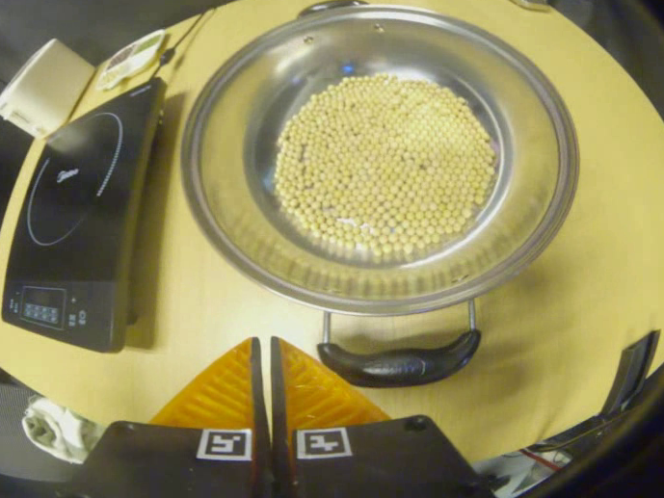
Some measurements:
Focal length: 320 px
Q1. How far off is the pot at 379,155 from whoever took this picture?
A. 24.3 cm
B. 13.8 cm
C. 43.0 cm
A1. A.

Q2. For the surface at 202,203 and the surface at 192,373, which is farther from the camera?
A. the surface at 192,373
B. the surface at 202,203
A2. A.

Q3. Let me know the depth of the surface at 194,60.
A. 56.3 cm
B. 36.6 cm
A3. B.

Q4. Next: the surface at 146,189 or the surface at 96,323, which is closer to the camera?
A. the surface at 146,189
B. the surface at 96,323
A4. B.

Q5. Under 20 cm from the camera, the surface at 327,223?
A. No
B. Yes
A5. A.

Q6. Tell me the distance from the viewpoint to the surface at 83,330.
A. 20.2 cm
B. 11.0 cm
A6. A.

